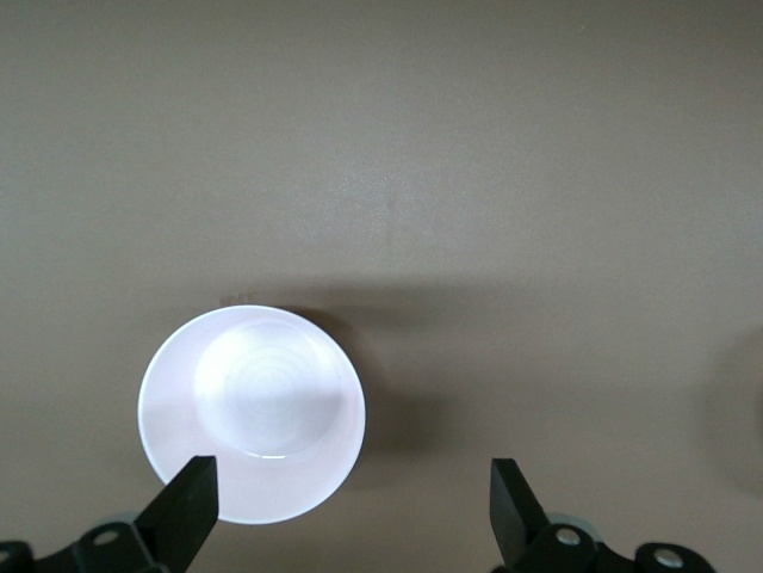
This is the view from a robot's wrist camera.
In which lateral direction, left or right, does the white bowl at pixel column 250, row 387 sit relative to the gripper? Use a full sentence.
Measured against the claw, the white bowl at pixel column 250, row 387 lies left.

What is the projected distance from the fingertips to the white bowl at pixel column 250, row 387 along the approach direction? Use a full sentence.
Ignoring sideways offset, the white bowl at pixel column 250, row 387 is ahead of the fingertips along the gripper's pointing direction by 4.8 inches.

